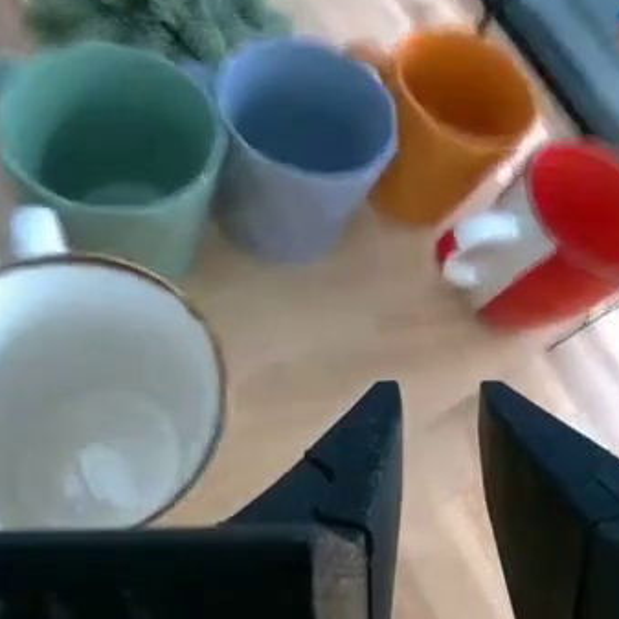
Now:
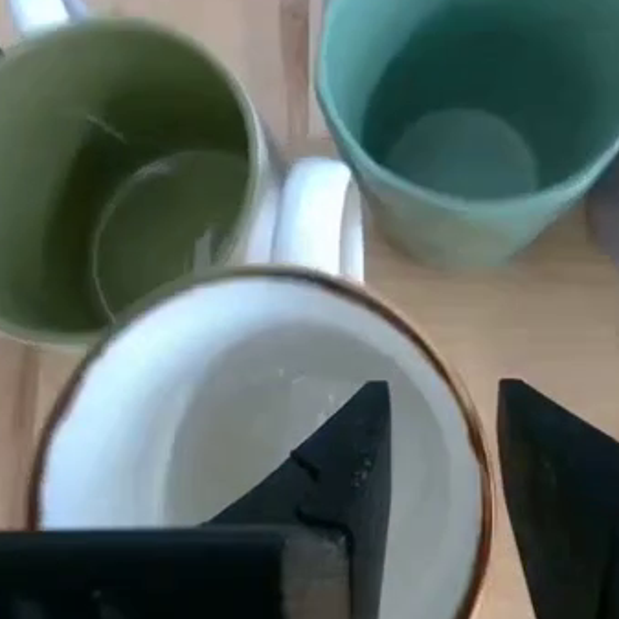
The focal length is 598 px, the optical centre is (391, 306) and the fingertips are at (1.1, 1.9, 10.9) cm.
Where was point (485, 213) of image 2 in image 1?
[160, 208]
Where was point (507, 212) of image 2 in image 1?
[172, 207]
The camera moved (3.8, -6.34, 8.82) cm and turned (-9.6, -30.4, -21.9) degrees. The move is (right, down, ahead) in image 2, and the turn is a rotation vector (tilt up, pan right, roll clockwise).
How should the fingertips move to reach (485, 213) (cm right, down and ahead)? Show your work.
Match in image 1: (160, 208)
Lens distortion: small
With the camera's turn undone = (160, 208) rotated by (9.6, 30.4, 21.9) degrees = (552, 87)
Parallax in y = 87 − 213 = -126 px
Pixels from centre = 87 − 306 = -219 px
Depth = (focal length × move down − pixels from centre × move ahead) / parallax = (598 × (-6.34) − (-219) × 8.82) / (-126) = (-3791.32 − (-1931.58)) / (-126) = -1859.74 / (-126) = 14.8 cm
Right of the camera = (x − centre x) × depth / focal length = (485 − 391) × 14.8 / 598 = 2.3 cm
Down from the camera = (y − centre y) × depth / focal length = (213 − 306) × 14.8 / 598 = -2.3 cm
From the fingertips = (right, down, depth) − fingertips = (2.3, -2.3, 14.8) − (1.1, 1.9, 10.9) = (1.2, -4.2, 3.9) cm
Is that point where the fingertips would close? no
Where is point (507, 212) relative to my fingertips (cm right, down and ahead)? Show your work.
Match in image 1: (172, 207)
Lens distortion: small
With the camera's turn undone = (172, 207) rotated by (9.6, 30.4, 21.9) degrees = (564, 89)
Parallax in y = 89 − 212 = -123 px
Pixels from centre = 89 − 306 = -217 px
Depth = (focal length × move down − pixels from centre × move ahead) / parallax = (598 × (-6.34) − (-217) × 8.82) / (-123) = (-3791.32 − (-1913.94)) / (-123) = -1877.38 / (-123) = 15.3 cm
Right of the camera = (x − centre x) × depth / focal length = (507 − 391) × 15.3 / 598 = 3.0 cm
Down from the camera = (y − centre y) × depth / focal length = (212 − 306) × 15.3 / 598 = -2.4 cm
From the fingertips = (right, down, depth) − fingertips = (3.0, -2.4, 15.3) − (1.1, 1.9, 10.9) = (1.9, -4.3, 4.4) cm
Is that point where the fingertips would close? no
